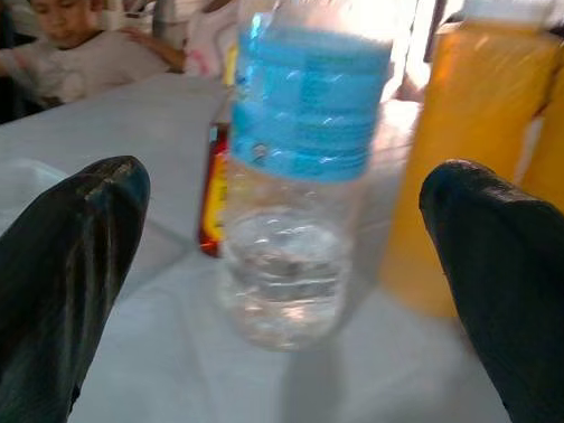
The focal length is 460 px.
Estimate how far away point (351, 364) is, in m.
0.216
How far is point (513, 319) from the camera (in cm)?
6.9
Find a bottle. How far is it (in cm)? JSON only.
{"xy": [318, 1], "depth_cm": 17.2}
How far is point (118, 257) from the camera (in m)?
0.085
